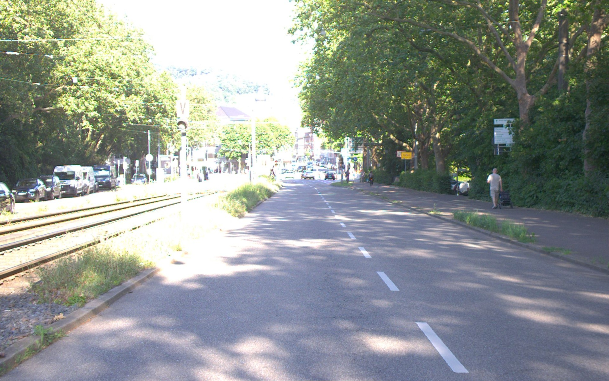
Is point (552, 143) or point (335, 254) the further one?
point (552, 143)

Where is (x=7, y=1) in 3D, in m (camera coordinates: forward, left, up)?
(53.23, 14.43, 8.98)

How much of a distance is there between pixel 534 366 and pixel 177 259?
34.8 ft

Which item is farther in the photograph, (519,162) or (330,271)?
(519,162)

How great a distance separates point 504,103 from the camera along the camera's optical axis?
55726 mm

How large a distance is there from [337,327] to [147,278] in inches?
197

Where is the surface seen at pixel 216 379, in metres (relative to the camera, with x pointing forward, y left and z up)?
(8.28, 0.65, -1.46)

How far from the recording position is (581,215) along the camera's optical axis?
35.9m

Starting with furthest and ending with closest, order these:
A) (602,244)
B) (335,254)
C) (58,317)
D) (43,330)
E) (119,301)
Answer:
1. (602,244)
2. (335,254)
3. (119,301)
4. (58,317)
5. (43,330)

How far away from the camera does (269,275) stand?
673 inches

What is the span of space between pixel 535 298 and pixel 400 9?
32.8 metres

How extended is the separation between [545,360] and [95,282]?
6.41m

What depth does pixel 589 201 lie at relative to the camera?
36042 millimetres

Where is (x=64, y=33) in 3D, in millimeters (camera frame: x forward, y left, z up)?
(72411, 15861, 10106)

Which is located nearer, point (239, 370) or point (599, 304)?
point (239, 370)

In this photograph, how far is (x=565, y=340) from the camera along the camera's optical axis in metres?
10.6

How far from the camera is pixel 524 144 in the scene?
1798 inches

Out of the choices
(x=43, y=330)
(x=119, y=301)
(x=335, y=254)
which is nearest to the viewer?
(x=43, y=330)

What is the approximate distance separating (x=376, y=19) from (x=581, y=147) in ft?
39.7

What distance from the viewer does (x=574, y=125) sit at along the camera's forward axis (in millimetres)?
38586

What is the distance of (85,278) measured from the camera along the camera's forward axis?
44.4 feet

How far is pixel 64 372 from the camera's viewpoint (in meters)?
8.59

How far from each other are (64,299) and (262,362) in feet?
15.0
